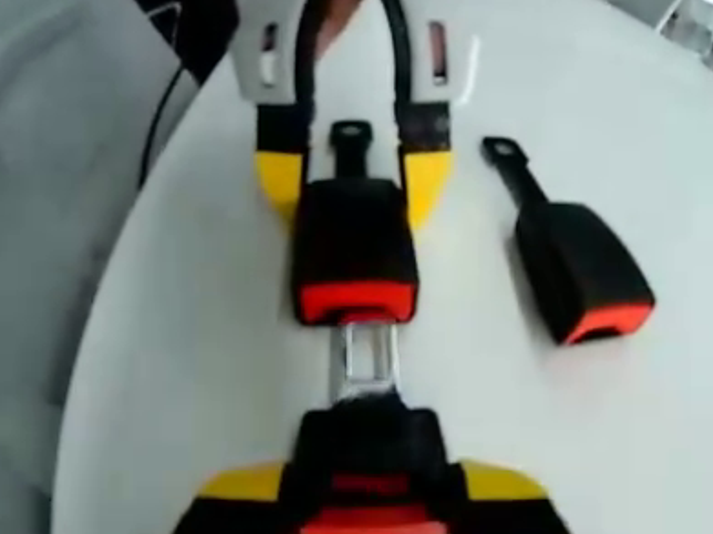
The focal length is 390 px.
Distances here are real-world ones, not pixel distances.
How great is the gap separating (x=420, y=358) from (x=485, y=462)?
5.0 centimetres

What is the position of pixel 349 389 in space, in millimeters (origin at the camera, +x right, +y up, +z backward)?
(-3, -45, -137)

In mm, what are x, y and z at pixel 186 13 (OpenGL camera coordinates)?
(-691, 1073, -1237)

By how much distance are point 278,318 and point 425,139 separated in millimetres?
99

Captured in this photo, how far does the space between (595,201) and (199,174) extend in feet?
0.849

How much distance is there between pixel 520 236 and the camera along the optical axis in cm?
17.9

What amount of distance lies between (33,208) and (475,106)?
318 millimetres

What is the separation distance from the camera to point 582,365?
5.86 inches

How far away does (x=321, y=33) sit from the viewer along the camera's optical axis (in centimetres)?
14.2

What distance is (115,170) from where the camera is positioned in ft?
0.744

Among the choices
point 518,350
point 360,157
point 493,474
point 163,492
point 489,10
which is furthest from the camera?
point 489,10

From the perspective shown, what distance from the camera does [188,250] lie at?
7.48 inches

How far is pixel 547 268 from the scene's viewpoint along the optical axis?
154 mm

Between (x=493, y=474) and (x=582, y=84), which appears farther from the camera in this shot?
(x=582, y=84)

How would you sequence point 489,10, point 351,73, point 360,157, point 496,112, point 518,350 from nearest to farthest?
point 518,350 < point 360,157 < point 496,112 < point 351,73 < point 489,10

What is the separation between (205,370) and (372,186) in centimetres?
11.1

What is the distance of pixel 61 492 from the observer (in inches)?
4.29

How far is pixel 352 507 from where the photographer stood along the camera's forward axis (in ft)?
0.324

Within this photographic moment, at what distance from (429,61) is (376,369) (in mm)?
123

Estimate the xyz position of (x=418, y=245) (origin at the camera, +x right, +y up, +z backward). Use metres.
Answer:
(0.031, 0.011, -0.190)

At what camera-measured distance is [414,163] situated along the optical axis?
0.160m

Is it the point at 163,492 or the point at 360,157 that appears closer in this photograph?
the point at 163,492

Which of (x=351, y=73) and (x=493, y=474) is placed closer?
(x=493, y=474)
